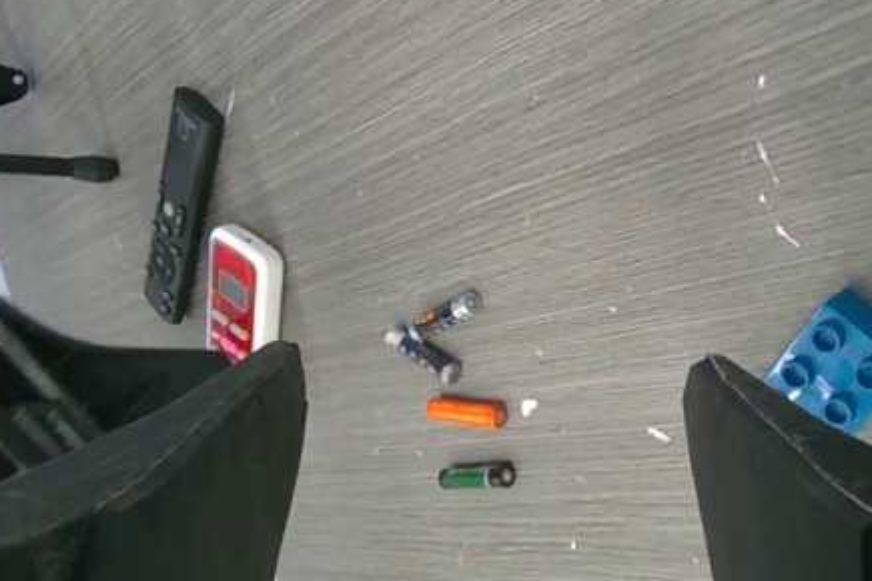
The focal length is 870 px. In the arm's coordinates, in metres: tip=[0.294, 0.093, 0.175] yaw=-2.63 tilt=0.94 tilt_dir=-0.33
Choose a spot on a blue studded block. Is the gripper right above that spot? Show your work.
Blue studded block: at (846, 365)
Where the gripper would land: (856, 228)
Error right in the image: about 0.008 m
Error up in the image: about -0.038 m
Image right, in the arm's axes = (cos(yaw), sin(yaw)) = (cos(-2.63), sin(-2.63)) = (-0.872, -0.490)
Image up, in the arm's axes = (-sin(yaw), cos(yaw)) = (0.490, -0.872)
Move = error right * image right + error up * image up = 0.008 * (-0.872, -0.490) + (-0.038) * (0.490, -0.872) = (-0.026, 0.029) m
Target = tip + move = (0.294, 0.093) + (-0.026, 0.029) = (0.268, 0.122) m
Distance to move = sqrt((-0.026)^2 + 0.029^2) = 0.039 m
Lined up (within 0.02 m)? 0.039 >= 0.02, so no
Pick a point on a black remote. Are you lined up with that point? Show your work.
Black remote: at (197, 121)
Where the gripper would land: (856, 228)
Error right in the image: about -0.356 m
Error up in the image: about 0.014 m
Image right, in the arm's axes = (cos(yaw), sin(yaw)) = (cos(-2.63), sin(-2.63)) = (-0.872, -0.490)
Image up, in the arm's axes = (-sin(yaw), cos(yaw)) = (0.490, -0.872)
Move = error right * image right + error up * image up = -0.356 * (-0.872, -0.490) + 0.014 * (0.490, -0.872) = (0.317, 0.162) m
Target = tip + move = (0.294, 0.093) + (0.317, 0.162) = (0.611, 0.255) m
Distance to move = sqrt(0.317^2 + 0.162^2) = 0.356 m
Lined up (within 0.02 m)? 0.356 >= 0.02, so no
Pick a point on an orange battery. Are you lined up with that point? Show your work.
Orange battery: at (462, 411)
Where the gripper would land: (856, 228)
Error right in the image: about -0.164 m
Error up in the image: about -0.106 m
Image right, in the arm's axes = (cos(yaw), sin(yaw)) = (cos(-2.63), sin(-2.63)) = (-0.872, -0.490)
Image up, in the arm's axes = (-sin(yaw), cos(yaw)) = (0.490, -0.872)
Move = error right * image right + error up * image up = -0.164 * (-0.872, -0.490) + (-0.106) * (0.490, -0.872) = (0.091, 0.173) m
Target = tip + move = (0.294, 0.093) + (0.091, 0.173) = (0.385, 0.266) m
Distance to move = sqrt(0.091^2 + 0.173^2) = 0.195 m
Lined up (within 0.02 m)? 0.195 >= 0.02, so no
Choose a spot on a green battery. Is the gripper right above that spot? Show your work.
Green battery: at (474, 475)
Where the gripper would land: (856, 228)
Error right in the image: about -0.158 m
Error up in the image: about -0.137 m
Image right, in the arm's axes = (cos(yaw), sin(yaw)) = (cos(-2.63), sin(-2.63)) = (-0.872, -0.490)
Image up, in the arm's axes = (-sin(yaw), cos(yaw)) = (0.490, -0.872)
Move = error right * image right + error up * image up = -0.158 * (-0.872, -0.490) + (-0.137) * (0.490, -0.872) = (0.071, 0.197) m
Target = tip + move = (0.294, 0.093) + (0.071, 0.197) = (0.365, 0.290) m
Distance to move = sqrt(0.071^2 + 0.197^2) = 0.209 m
Lined up (within 0.02 m)? 0.209 >= 0.02, so no
